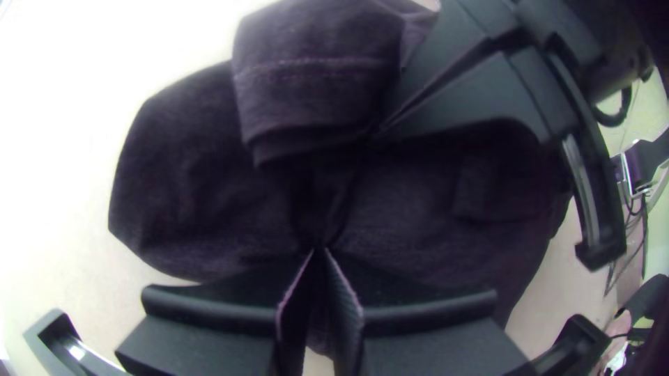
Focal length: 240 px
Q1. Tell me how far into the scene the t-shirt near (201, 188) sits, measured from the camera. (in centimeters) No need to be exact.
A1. 10 cm

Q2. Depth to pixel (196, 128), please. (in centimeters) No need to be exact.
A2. 10 cm

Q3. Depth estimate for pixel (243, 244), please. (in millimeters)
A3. 100 mm

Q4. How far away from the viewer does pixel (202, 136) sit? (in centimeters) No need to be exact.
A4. 10 cm

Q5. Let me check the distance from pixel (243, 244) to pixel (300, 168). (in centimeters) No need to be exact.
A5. 4 cm

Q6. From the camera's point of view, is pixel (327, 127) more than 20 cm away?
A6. Nope

